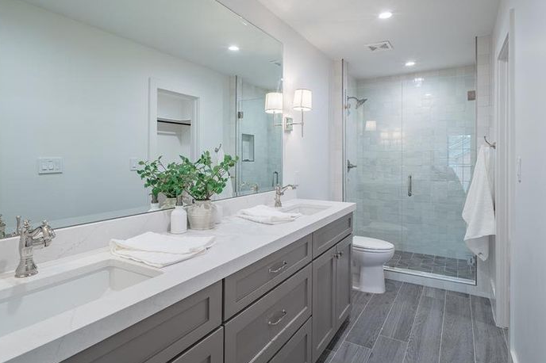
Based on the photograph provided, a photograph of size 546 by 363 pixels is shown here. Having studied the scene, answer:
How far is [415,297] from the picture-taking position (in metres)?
2.83

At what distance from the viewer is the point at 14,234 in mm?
1041

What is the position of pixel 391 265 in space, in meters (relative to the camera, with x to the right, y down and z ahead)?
(1.31, 0.92, 3.38)

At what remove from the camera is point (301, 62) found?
2.70 meters

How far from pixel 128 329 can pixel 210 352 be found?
0.35 metres

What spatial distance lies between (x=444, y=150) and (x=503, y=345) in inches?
82.6

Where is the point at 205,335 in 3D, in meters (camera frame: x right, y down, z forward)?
(-0.21, 0.49, 1.03)

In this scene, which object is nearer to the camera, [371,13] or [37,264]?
[37,264]

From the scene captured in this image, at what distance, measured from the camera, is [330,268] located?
6.49 ft

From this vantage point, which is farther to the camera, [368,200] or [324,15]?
[368,200]

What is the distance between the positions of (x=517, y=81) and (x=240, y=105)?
61.9 inches

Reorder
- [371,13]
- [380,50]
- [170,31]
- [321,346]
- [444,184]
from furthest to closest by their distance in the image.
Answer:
1. [444,184]
2. [380,50]
3. [371,13]
4. [321,346]
5. [170,31]

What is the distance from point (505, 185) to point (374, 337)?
4.71ft

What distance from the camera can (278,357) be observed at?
1438mm

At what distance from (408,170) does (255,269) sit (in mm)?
3092

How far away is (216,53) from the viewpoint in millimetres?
1859

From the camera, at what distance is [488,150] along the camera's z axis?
2557 mm

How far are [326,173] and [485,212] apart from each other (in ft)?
4.76

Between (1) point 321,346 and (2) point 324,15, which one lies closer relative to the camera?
(1) point 321,346

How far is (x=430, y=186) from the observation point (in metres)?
3.62

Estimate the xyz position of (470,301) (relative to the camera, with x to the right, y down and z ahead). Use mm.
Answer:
(1764, 1062, 2735)

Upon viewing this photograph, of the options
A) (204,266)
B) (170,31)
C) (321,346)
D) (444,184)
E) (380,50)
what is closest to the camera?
(204,266)

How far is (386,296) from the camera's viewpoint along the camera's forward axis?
2.86 meters
